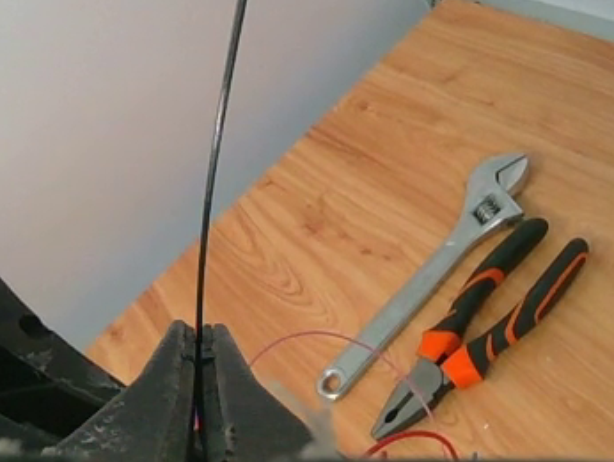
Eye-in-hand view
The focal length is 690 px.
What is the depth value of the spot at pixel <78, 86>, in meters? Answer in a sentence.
Relative to the camera, the spot at pixel <78, 86> sits at a depth of 0.631 meters.
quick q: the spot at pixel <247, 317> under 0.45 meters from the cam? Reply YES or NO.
NO
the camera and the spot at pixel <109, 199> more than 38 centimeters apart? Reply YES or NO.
YES
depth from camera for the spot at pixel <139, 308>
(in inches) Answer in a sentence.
The spot at pixel <139, 308> appears at a camera distance of 28.0 inches.
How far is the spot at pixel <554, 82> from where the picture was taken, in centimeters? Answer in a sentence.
The distance from the camera to the spot at pixel <554, 82> is 62.4 centimeters.
